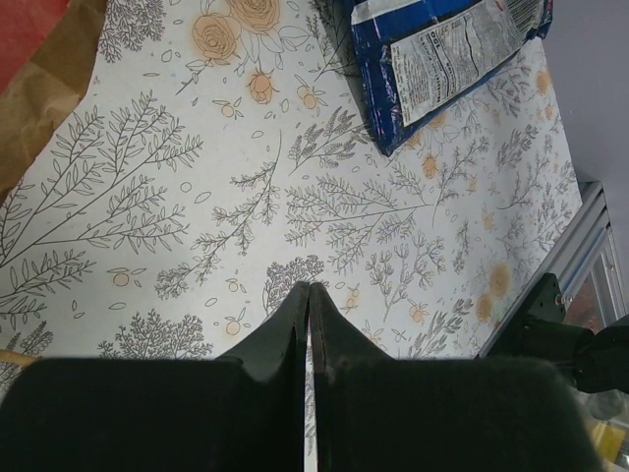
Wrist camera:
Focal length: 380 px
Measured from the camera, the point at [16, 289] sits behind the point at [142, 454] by fifteen centimetres.
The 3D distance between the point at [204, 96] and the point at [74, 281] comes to thirteen centimetres.
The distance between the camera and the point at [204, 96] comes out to twenty-three centimetres.
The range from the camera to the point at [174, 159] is twenty-two centimetres.
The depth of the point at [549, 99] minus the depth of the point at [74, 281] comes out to twenty-nine centimetres.
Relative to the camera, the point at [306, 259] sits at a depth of twenty-seven centimetres.
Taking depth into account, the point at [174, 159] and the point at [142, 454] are twenty-one centimetres apart.
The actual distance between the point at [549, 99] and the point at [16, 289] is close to fifty-seven centimetres.
